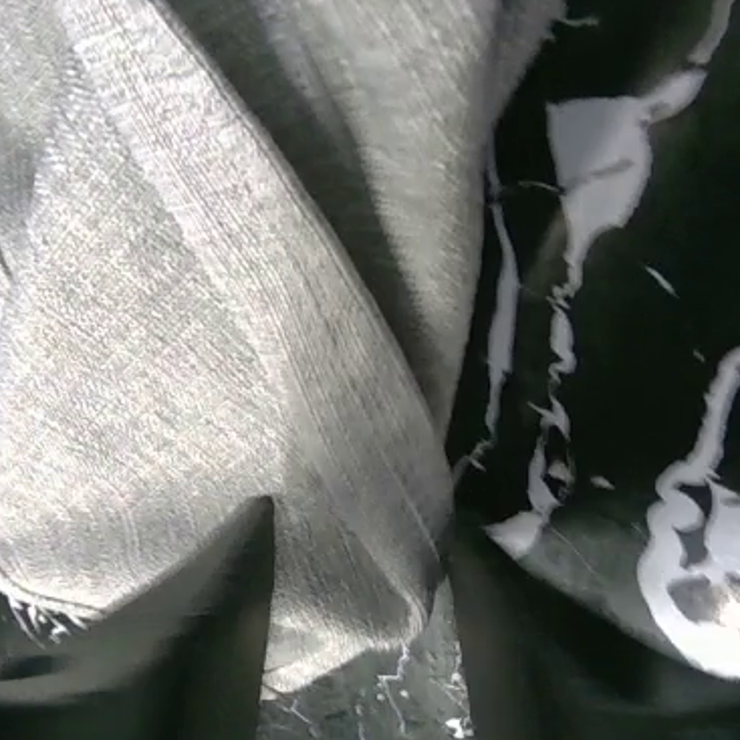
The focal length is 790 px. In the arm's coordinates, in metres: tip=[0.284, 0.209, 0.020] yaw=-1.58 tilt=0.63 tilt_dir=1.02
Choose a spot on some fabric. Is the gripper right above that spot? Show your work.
Fabric: pixel (220, 128)
Where the gripper would land: (355, 520)
Gap right in the image ~ -0.017 m
Gap up in the image ~ 0.071 m
Image right, in the arm's axes = (cos(yaw), sin(yaw)) = (cos(-1.58), sin(-1.58)) = (-0.009, -1.000)
Image up, in the arm's axes = (-sin(yaw), cos(yaw)) = (1.000, -0.009)
Move = gap right * image right + gap up * image up = -0.017 * (-0.009, -1.000) + 0.071 * (1.000, -0.009) = (0.071, 0.016) m
New position = tip + move = (0.284, 0.209) + (0.071, 0.016) = (0.355, 0.225) m
Length of the move = sqrt(0.071**2 + 0.016**2) = 0.073 m
Lined up (within 0.02 m)? 0.073 >= 0.02, so no
